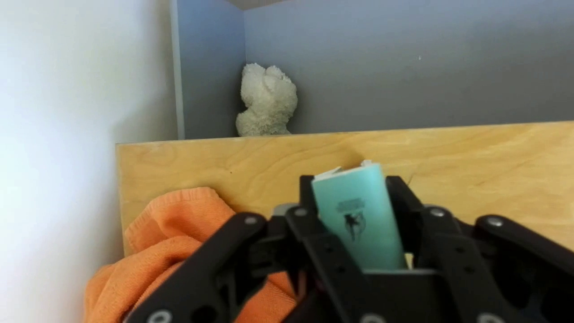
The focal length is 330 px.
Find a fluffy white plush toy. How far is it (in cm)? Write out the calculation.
Location: (267, 101)
Opposite edges: (240, 98), (296, 105)
Size in the image = √((296 - 240)² + (105 - 98)²) = 56 px
Physical size ≈ 8.8 cm
Depth = focal length · physical size / size in the image = 330 · 8.8 / 56 = 51.9 cm
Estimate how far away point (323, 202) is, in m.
0.135
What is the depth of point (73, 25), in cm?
41.1
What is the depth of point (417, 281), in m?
0.093
